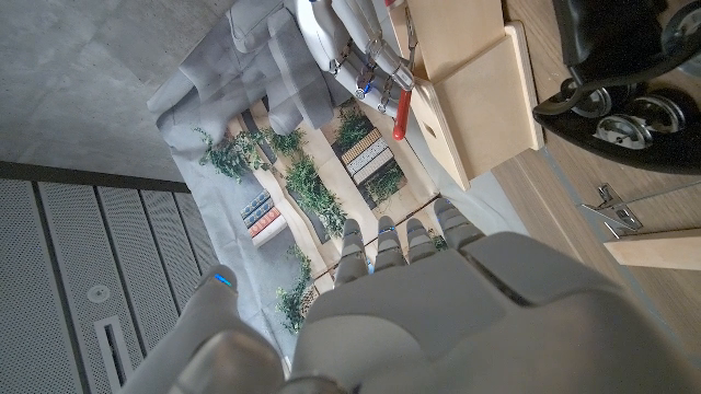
the surface at x=76, y=289 minus the surface at x=555, y=99 depth:
31.3 inches.
the surface at x=175, y=138 vs the surface at x=382, y=181 depth delta:
9.8 inches.
the surface at x=446, y=16 distance from viewpoint:
9.9 inches.
direct distance the surface at x=175, y=138–the surface at x=555, y=99:
43.5 inches.
the surface at x=140, y=292 depth estimate:
47.0 inches.
lens-to-surface at x=130, y=288 distance:
46.0 inches.
the surface at x=76, y=289 ↔ the surface at x=382, y=181 distance:
51.8 inches.
